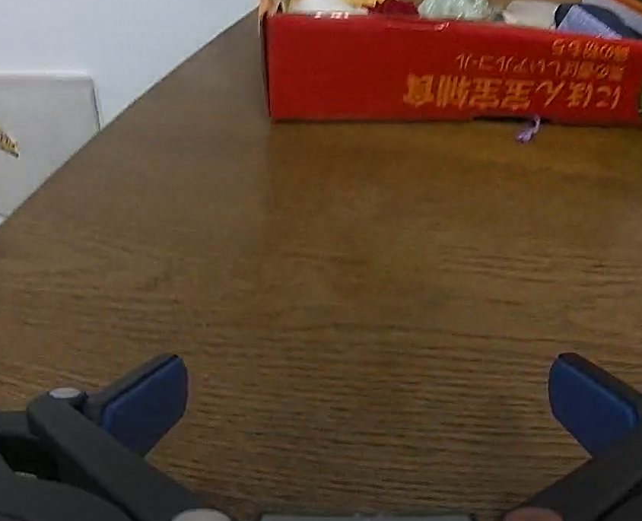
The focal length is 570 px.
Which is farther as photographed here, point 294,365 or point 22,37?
point 22,37

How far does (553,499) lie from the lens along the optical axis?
64 mm

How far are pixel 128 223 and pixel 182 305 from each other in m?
0.07

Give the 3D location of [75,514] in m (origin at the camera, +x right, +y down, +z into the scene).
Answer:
(-0.031, 0.031, 0.061)

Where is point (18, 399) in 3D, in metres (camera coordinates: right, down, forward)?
(-0.108, 0.051, 0.179)

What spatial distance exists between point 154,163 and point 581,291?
0.756 feet

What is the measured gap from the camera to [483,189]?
0.933ft

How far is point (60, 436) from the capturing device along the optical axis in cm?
8.1

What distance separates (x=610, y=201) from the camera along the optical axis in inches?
10.91

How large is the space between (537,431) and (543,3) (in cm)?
46.5

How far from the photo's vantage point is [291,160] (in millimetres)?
308

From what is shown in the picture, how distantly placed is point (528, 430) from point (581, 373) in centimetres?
6.3

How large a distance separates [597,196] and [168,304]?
0.730ft

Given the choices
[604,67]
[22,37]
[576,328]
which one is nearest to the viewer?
[576,328]

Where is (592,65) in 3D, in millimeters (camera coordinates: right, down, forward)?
(171, -123, 315)

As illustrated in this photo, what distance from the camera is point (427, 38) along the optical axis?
0.31 metres

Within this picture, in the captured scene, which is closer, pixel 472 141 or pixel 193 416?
pixel 193 416

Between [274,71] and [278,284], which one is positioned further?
[274,71]

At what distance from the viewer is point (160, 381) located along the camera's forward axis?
0.405 ft

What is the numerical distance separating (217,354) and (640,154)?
11.40 inches

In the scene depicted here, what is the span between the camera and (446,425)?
173mm

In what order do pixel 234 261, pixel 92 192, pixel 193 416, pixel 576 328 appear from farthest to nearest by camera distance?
pixel 92 192
pixel 234 261
pixel 576 328
pixel 193 416

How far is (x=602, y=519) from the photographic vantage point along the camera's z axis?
0.199 feet
